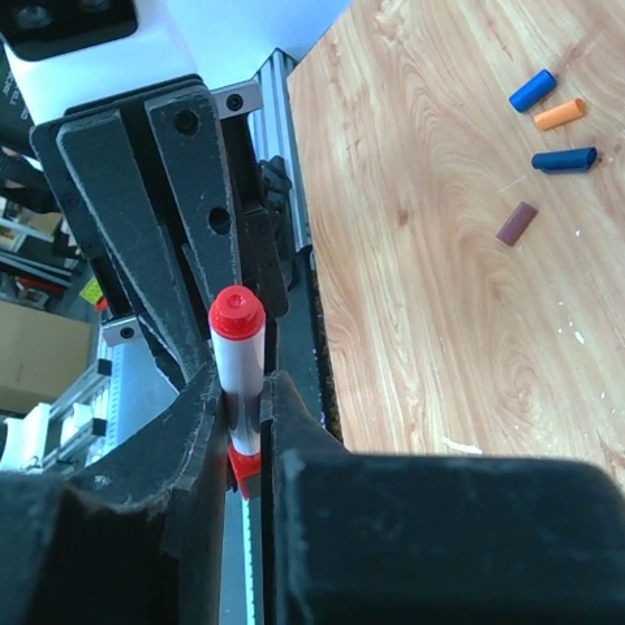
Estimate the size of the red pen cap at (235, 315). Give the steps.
Physical size ≈ 1.0 cm
Endpoints: (218, 333), (255, 295)
Size in the image = √((255 - 218)² + (333 - 295)²) = 53 px
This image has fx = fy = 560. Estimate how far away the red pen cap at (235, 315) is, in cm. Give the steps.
Distance = focal length · physical size / size in the image = 560 · 1.0 / 53 = 10.6 cm
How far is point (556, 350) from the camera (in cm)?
35.0
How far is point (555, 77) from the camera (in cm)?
40.9
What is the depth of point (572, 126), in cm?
38.6
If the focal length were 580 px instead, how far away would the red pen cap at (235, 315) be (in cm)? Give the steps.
Distance = focal length · physical size / size in the image = 580 · 1.0 / 53 = 10.9 cm
